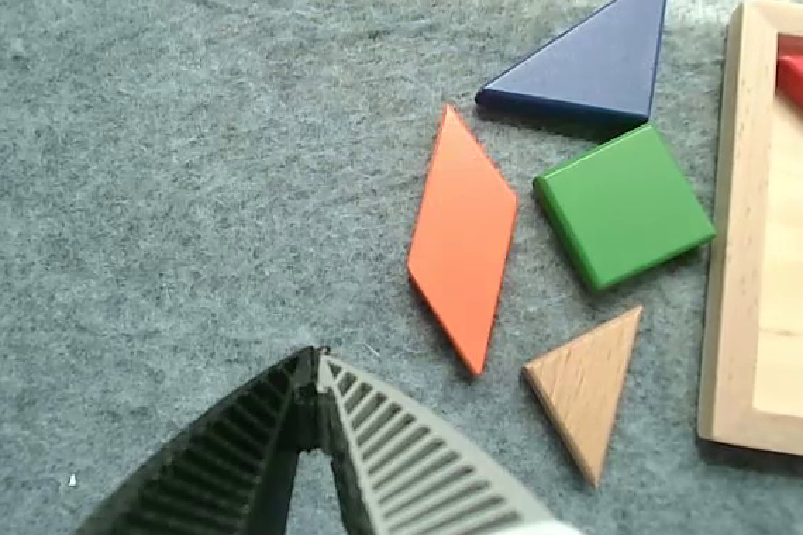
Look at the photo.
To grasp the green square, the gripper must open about 3.6 cm.
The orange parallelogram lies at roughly 17.1 cm from the camera.
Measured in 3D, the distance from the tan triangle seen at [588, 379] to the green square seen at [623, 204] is 4.7 cm.
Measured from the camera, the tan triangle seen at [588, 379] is 16.4 cm away.
